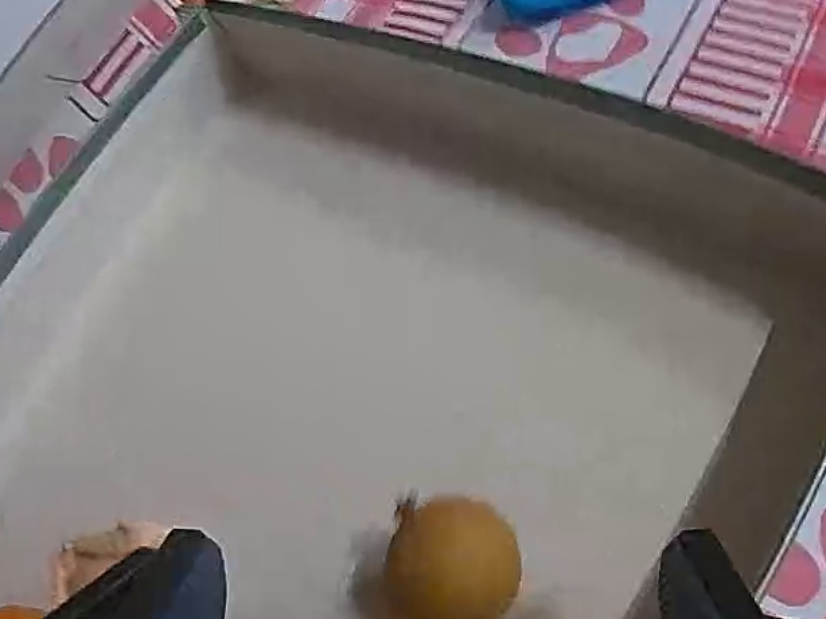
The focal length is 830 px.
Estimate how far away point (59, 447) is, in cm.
21.9
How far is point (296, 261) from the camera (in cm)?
21.9
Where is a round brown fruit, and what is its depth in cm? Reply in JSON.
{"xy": [449, 552], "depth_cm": 14.9}
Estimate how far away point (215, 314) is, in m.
0.22
